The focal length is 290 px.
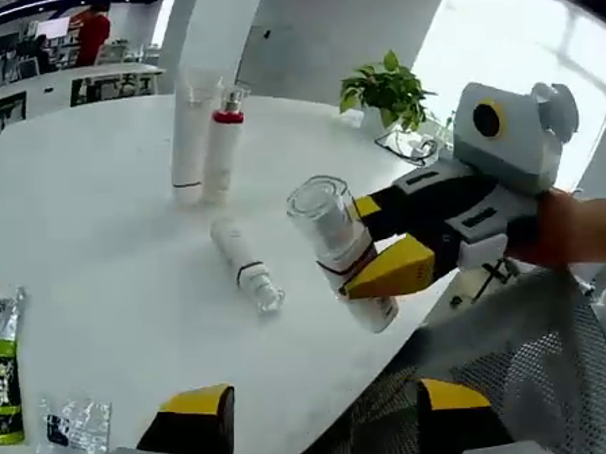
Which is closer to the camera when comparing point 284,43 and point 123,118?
point 123,118

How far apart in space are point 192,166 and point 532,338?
16.14 inches

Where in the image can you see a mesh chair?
[511,361]

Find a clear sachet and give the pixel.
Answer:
(72, 426)

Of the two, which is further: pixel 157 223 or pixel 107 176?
pixel 107 176

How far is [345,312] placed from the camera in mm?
288

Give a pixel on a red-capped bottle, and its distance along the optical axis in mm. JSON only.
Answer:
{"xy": [223, 147], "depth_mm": 359}

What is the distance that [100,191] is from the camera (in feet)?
1.157

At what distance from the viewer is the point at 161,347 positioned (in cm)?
20.0

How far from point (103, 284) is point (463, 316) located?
372 millimetres

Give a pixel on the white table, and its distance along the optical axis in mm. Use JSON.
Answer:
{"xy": [79, 239], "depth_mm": 265}

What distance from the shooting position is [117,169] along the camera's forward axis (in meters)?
0.414

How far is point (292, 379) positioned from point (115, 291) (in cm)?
18.7

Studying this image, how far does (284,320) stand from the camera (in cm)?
26.0

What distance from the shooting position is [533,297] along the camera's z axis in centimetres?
18.8

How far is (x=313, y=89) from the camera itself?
9.454 ft

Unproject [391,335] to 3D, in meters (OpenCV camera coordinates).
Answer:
(0.093, 0.114, 0.275)

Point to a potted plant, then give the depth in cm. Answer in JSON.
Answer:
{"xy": [390, 84], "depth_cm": 102.1}

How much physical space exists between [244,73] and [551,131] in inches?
154.36

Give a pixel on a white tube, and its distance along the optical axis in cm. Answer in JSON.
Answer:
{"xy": [190, 138], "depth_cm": 32.1}

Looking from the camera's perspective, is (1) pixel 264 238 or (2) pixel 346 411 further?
(1) pixel 264 238

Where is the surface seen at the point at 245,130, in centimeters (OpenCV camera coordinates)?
(-15.7, -26.4, 73.8)

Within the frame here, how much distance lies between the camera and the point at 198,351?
0.208 m
